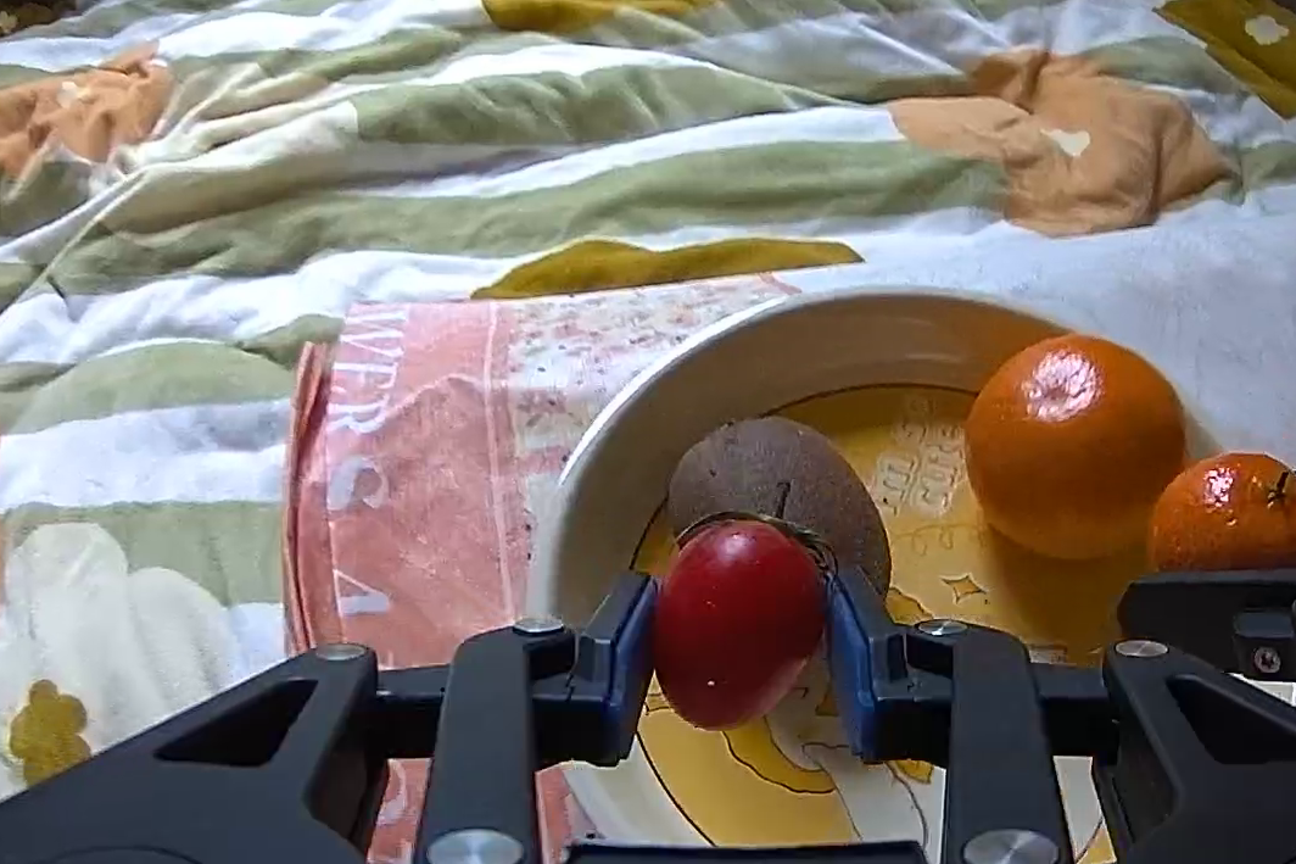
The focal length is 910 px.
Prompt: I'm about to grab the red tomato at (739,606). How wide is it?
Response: 2.5 cm

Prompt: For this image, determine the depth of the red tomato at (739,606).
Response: 13.2 cm

